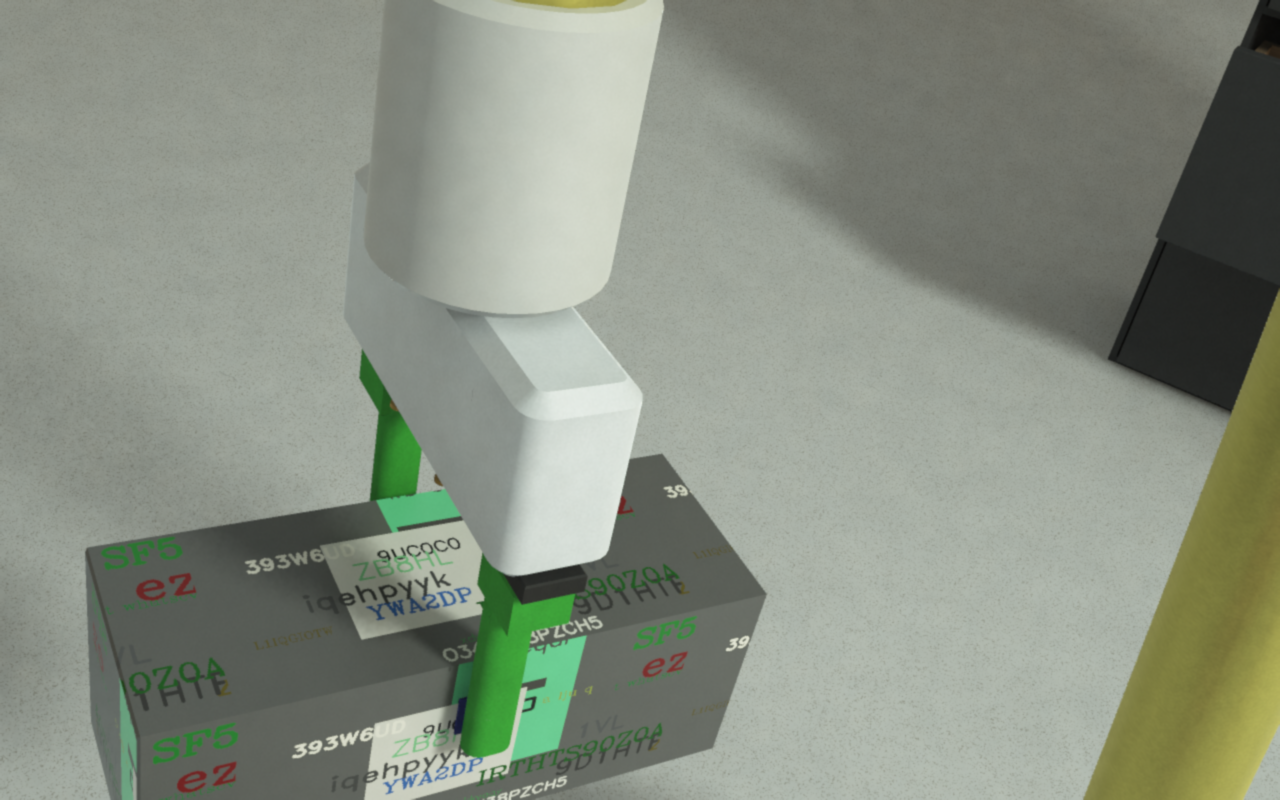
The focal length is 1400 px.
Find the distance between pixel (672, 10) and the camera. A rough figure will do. Approximately 1933mm
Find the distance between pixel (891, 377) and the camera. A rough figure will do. Approximately 1219mm
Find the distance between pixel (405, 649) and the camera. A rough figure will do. Approximately 379mm
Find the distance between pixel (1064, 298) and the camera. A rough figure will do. Approximately 1403mm
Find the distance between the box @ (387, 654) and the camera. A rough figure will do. Approximately 376mm
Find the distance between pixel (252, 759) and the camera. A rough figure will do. Approximately 363mm
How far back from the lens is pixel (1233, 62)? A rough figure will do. Approximately 1040mm
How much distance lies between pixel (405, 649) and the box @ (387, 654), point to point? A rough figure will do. Approximately 5mm
